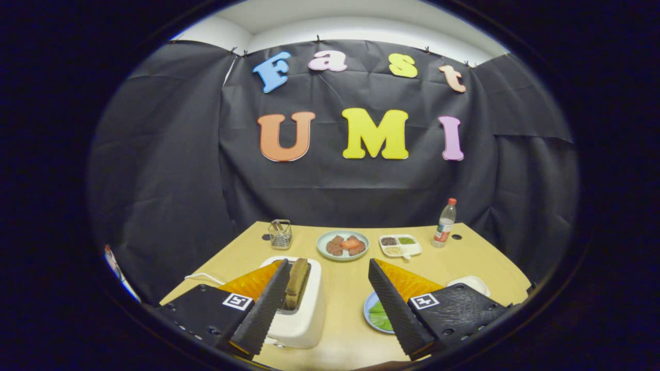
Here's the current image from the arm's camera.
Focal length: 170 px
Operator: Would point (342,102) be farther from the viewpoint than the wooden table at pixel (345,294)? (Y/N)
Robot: Y.
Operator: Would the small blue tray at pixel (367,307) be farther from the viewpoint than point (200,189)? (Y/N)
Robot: N.
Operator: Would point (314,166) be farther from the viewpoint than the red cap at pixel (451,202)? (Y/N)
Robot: Y.
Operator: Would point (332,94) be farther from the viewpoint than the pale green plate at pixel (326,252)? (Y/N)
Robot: Y.
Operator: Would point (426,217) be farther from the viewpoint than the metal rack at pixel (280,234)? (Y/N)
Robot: Y.
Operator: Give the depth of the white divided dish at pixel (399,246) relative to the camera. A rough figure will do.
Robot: 23 inches, roughly.
